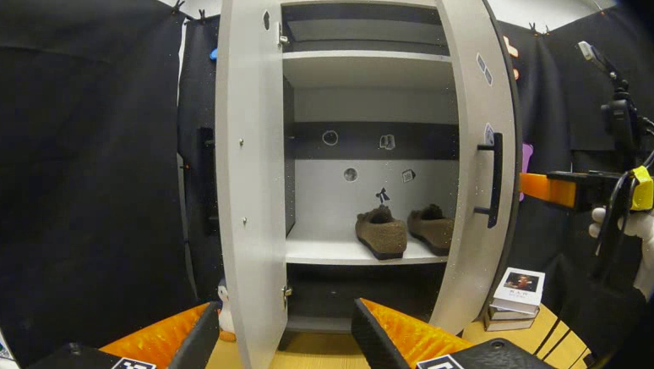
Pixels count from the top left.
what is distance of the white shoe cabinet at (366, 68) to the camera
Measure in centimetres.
57 centimetres from the camera.
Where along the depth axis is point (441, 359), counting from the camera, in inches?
Roughly 3 inches.
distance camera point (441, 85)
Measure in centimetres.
Close to 67 centimetres.
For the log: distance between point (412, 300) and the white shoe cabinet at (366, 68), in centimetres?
They're about 67 centimetres apart.
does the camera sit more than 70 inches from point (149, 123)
no
